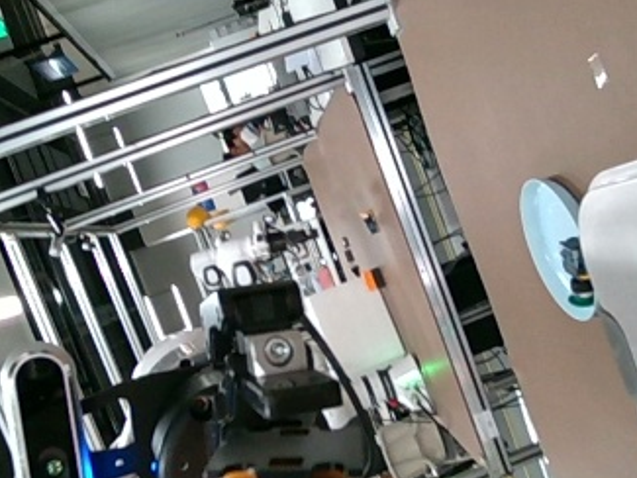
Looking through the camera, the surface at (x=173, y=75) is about 1378 mm away.
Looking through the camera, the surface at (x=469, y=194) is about 1267 mm away.
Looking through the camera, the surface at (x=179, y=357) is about 418 mm away.
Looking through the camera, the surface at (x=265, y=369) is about 274 mm away.
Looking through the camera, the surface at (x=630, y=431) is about 928 mm away.
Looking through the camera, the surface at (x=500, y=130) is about 1008 mm away.
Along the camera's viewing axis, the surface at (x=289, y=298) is 305 mm out.
